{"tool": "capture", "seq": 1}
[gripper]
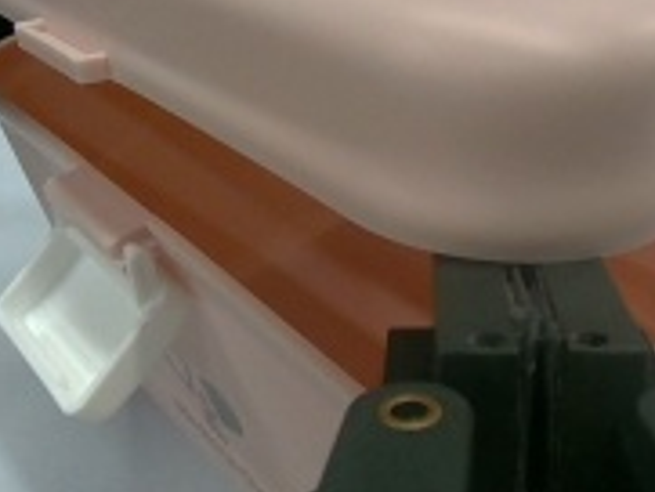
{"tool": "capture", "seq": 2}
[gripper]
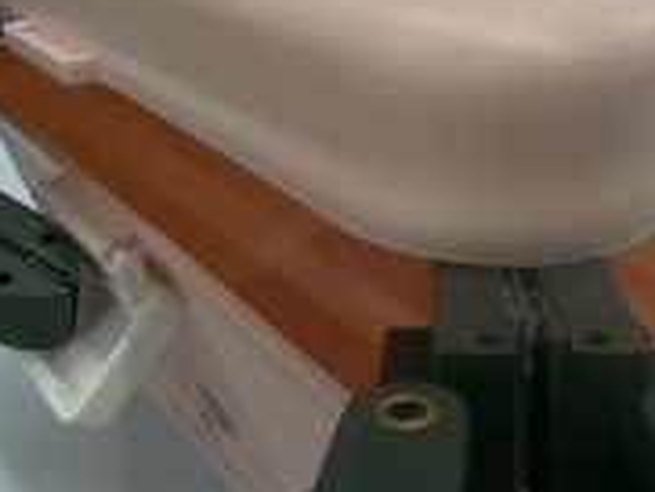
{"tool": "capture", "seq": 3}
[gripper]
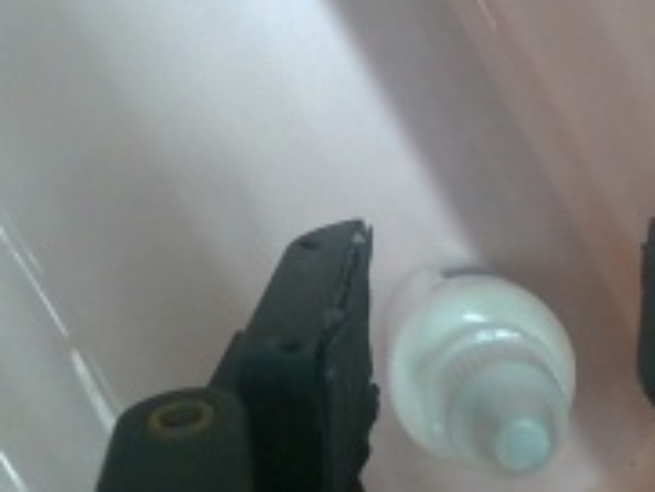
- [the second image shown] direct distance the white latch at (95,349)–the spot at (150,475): 12.3 cm
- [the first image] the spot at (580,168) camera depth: 8.1 cm
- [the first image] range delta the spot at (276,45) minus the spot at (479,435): 2.4 cm
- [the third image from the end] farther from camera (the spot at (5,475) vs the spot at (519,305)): the spot at (5,475)
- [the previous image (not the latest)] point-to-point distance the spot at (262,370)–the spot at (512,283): 7.1 cm
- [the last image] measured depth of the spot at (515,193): 17.0 cm
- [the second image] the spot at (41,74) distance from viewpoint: 22.3 cm
